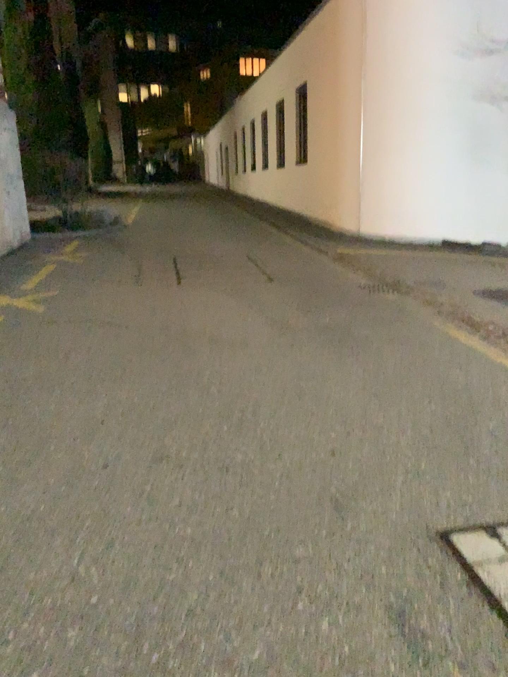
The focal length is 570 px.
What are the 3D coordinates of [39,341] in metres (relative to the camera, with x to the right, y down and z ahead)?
(-1.73, 0.08, 4.60)

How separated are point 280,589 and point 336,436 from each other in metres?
1.16

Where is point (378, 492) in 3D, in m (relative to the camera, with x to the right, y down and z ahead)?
(0.54, 0.69, 2.44)

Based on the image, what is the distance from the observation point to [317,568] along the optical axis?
1979mm

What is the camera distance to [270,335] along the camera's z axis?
4.72 meters

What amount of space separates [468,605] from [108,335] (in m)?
3.58

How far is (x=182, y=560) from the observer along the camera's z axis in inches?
80.0

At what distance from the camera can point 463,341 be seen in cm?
453

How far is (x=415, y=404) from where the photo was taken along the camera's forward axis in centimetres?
333

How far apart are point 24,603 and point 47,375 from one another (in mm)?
2168

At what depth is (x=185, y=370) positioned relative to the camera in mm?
3912

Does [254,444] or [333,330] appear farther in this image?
[333,330]

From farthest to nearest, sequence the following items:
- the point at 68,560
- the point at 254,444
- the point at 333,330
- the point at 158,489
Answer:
the point at 333,330 → the point at 254,444 → the point at 158,489 → the point at 68,560

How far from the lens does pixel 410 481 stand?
2.52 metres

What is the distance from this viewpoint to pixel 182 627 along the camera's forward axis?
1726 mm

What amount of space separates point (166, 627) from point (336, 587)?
57cm

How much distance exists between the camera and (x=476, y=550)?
2037 mm

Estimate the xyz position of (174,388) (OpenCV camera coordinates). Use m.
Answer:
(-0.50, 0.37, 3.58)

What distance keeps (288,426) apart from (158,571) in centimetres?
125

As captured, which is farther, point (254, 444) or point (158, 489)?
point (254, 444)

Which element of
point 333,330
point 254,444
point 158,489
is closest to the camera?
point 158,489

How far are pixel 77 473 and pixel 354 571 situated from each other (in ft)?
4.40

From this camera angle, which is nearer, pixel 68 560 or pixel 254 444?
pixel 68 560
